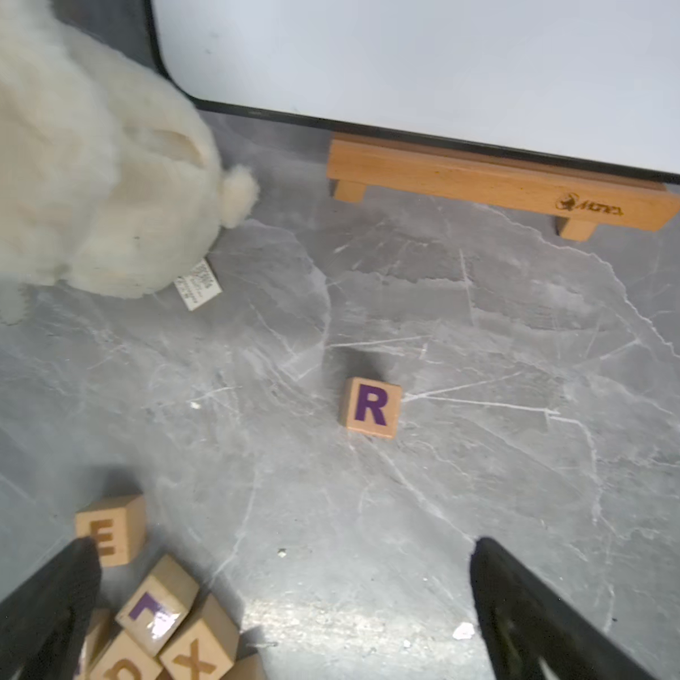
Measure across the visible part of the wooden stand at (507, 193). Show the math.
Physical span: about 19.0 cm
Endpoints: (328, 165), (669, 219)
Span in the image = sqrt((669 - 328)^2 + (219 - 165)^2) = 345 px
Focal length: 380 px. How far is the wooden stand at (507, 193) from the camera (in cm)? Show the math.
Depth = focal length * physical span / span in the image = 380 * 19.0 / 345 = 20.9 cm
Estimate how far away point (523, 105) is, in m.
0.198
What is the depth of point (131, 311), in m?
0.258
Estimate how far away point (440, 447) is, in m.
0.245
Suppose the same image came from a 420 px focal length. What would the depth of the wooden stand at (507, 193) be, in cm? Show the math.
Depth = focal length * physical span / span in the image = 420 * 19.0 / 345 = 23.1 cm
